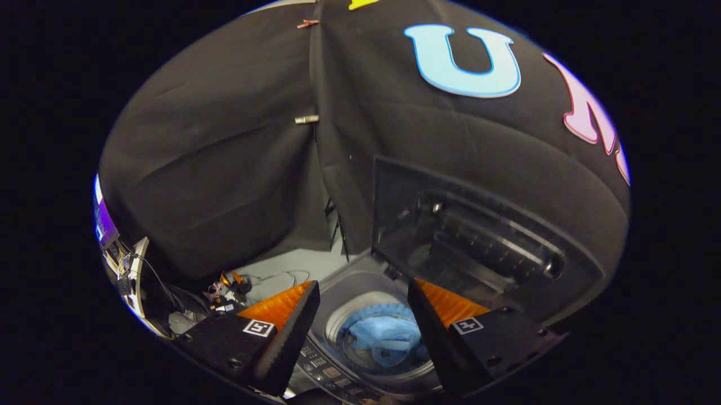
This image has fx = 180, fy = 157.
Distance from camera to the pale grey floor at pixel (293, 264) minus distance to pixel (365, 95): what is it? Answer in a sentence. The pale grey floor at pixel (293, 264) is farther by 63.5 centimetres.
Could you figure out which of the grey top-loading washing machine at pixel (360, 278) and pixel (408, 95) is farther away? Answer in a sentence. Pixel (408, 95) is the farther one.
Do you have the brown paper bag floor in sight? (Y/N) N
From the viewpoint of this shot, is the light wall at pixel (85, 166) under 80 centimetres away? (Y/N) I can't tell, because I don't see any light wall.
What's the depth of the black cloth wall at pixel (225, 157) in this frame? Tell me briefly. Estimated at 59.7 centimetres.
dist pixel (312, 157) to pixel (422, 212)? Tell me briefly. Somewhere around 78.2 centimetres.
